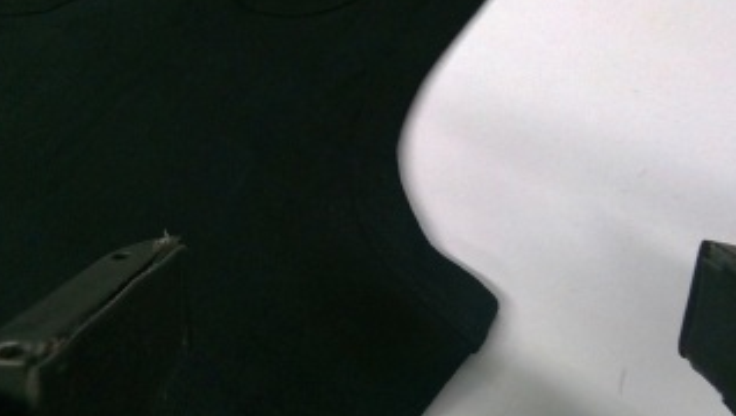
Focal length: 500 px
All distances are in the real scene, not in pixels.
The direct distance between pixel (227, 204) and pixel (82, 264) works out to 6 cm.
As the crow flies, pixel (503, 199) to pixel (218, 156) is 11 cm.
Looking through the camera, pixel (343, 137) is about 19 cm away.
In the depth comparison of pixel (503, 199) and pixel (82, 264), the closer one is pixel (503, 199).
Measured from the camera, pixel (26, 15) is 29 cm away.
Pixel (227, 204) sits 18 cm from the camera.
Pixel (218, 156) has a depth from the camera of 20 cm.
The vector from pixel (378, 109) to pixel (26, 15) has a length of 23 cm.
